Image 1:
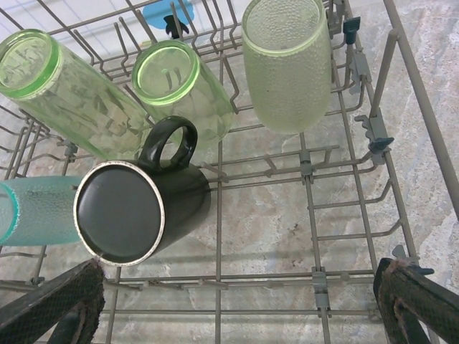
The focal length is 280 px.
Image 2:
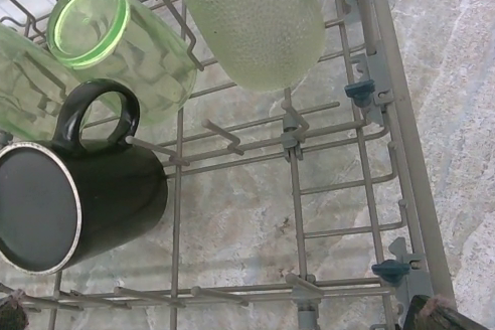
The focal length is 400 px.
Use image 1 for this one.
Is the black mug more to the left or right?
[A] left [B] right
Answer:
[A]
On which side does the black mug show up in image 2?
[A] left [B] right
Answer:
[A]
